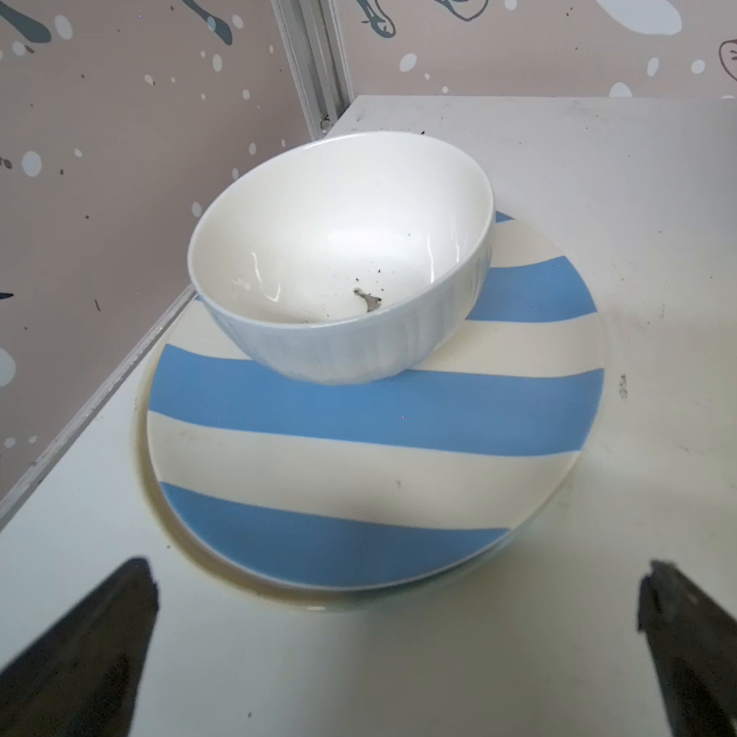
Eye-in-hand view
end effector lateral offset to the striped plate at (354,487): left by 1.8 centimetres
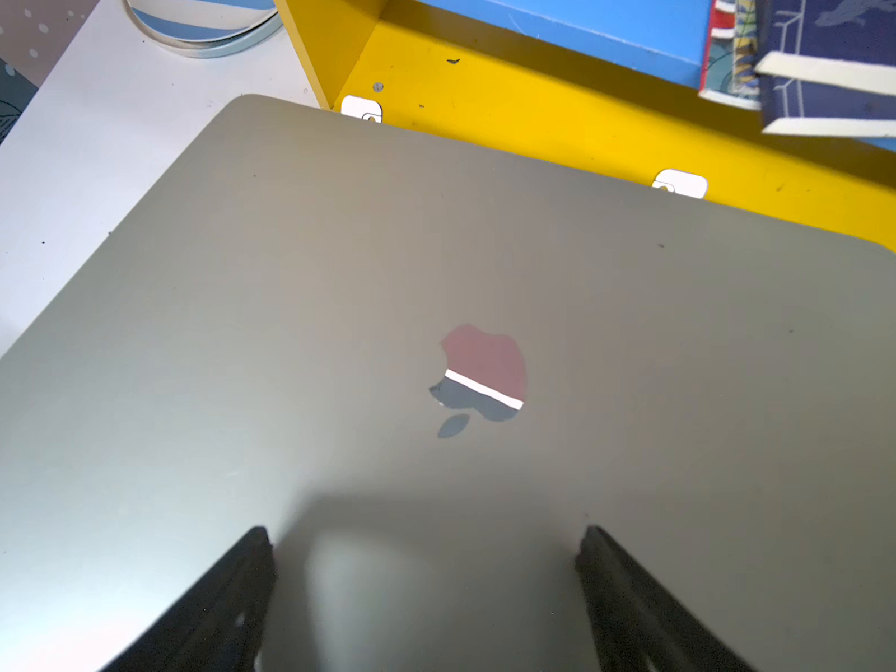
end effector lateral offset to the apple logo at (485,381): right by 1.8 centimetres
